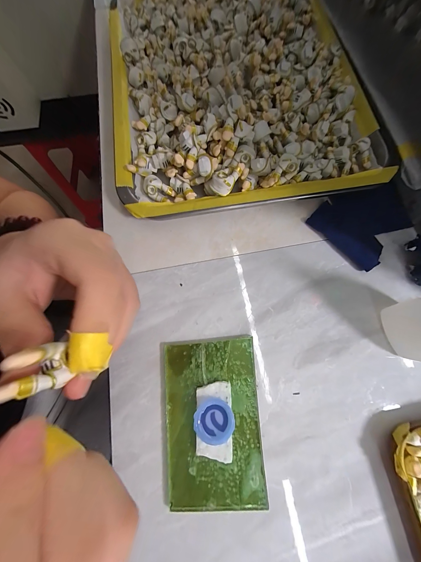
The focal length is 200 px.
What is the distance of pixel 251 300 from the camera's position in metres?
0.173

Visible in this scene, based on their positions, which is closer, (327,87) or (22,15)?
(327,87)

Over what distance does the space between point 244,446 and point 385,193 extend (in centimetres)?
24.0

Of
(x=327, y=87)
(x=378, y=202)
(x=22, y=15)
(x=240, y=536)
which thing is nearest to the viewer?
(x=240, y=536)

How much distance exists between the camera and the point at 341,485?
0.140 meters

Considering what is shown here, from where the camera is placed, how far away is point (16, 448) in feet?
0.222

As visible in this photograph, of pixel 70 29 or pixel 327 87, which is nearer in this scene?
pixel 327 87

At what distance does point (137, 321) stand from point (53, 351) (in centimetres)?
8.4

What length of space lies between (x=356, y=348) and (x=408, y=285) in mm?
75

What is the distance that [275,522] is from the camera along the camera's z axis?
138 mm

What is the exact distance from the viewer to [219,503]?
0.138 meters

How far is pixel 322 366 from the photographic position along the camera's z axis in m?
0.158

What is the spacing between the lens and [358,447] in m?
0.145

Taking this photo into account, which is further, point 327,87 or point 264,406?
point 327,87

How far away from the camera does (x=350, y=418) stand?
148 millimetres

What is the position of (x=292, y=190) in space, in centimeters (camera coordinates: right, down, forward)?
(7.4, -8.1, 17.4)

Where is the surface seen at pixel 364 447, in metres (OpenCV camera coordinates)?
(0.110, 0.117, 0.144)

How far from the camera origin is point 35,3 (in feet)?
1.154

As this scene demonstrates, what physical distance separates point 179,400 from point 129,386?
0.041 m

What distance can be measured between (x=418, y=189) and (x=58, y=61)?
26.62 inches

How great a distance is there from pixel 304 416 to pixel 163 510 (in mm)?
112

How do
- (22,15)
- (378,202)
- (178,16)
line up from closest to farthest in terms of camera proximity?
(378,202) → (178,16) → (22,15)

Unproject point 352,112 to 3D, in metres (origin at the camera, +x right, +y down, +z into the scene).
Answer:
(0.143, -0.170, 0.190)
